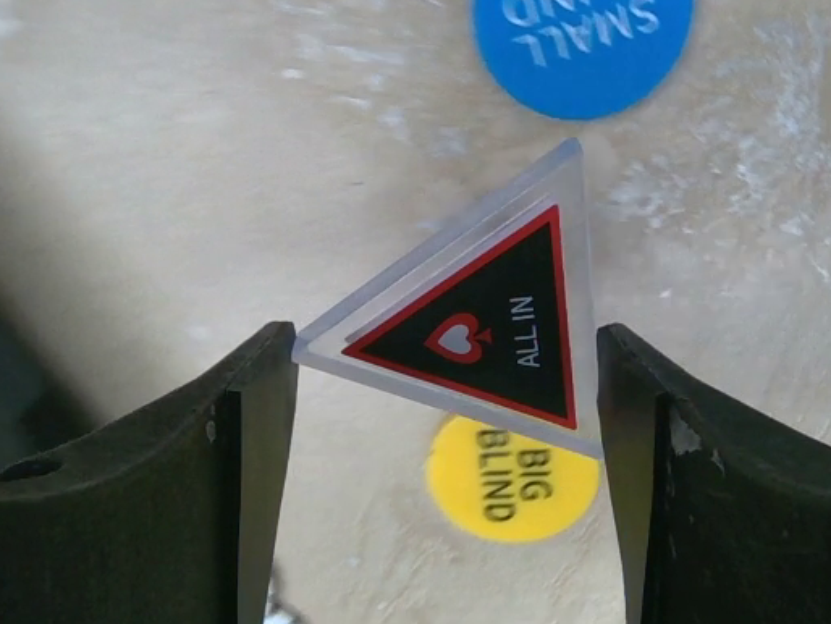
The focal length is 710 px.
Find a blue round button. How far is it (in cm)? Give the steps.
Location: (582, 2)
Opposite edges: (472, 4), (692, 4)
Apparent size = 692 - 472 = 220 px
Real size: about 5.0 cm
Distance from the camera = focal length * real size / apparent size = 710 * 5.0 / 220 = 16.1 cm
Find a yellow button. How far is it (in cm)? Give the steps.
Location: (511, 487)
Opposite edges: (426, 462), (583, 513)
Apparent size = sqrt((583 - 426)^2 + (513 - 462)^2) = 165 px
Real size: about 4.9 cm
Distance from the camera = focal length * real size / apparent size = 710 * 4.9 / 165 = 21.1 cm
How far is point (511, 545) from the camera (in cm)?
22.0
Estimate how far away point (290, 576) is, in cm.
22.9
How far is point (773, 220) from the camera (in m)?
0.179
